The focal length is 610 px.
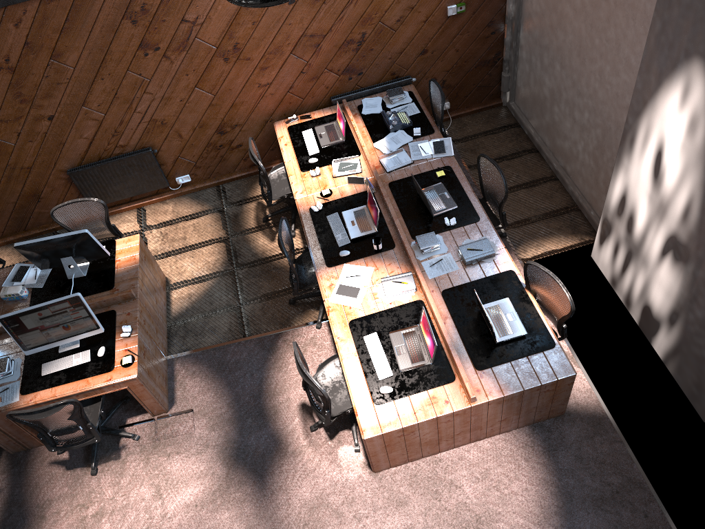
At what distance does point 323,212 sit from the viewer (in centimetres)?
620

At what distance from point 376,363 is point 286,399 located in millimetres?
1200

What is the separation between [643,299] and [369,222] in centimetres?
257

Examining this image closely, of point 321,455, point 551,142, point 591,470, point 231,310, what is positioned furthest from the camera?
point 551,142

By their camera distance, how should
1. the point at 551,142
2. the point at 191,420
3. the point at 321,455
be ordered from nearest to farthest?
the point at 321,455 → the point at 191,420 → the point at 551,142

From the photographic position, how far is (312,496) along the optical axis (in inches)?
203

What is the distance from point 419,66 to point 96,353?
15.7 feet

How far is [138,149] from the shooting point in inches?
283

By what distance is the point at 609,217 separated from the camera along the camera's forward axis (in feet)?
18.2

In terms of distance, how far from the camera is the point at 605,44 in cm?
542

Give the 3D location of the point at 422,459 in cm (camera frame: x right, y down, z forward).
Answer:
(60, 167, 523)

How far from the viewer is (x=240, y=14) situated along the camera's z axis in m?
6.30

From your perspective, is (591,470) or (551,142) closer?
(591,470)

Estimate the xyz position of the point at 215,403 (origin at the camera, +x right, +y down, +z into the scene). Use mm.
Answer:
(-1308, 1334, 5842)

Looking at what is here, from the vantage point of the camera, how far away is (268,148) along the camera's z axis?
301 inches

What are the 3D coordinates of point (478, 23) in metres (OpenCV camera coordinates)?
(1.46, -2.79, 7.08)

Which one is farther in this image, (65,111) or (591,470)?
(65,111)

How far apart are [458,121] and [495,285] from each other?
10.8ft

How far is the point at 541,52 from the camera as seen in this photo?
669cm

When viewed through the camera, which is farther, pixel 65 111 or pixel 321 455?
pixel 65 111

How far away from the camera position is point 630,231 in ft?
17.2

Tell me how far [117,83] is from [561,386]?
5.35m

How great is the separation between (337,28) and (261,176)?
5.98 ft
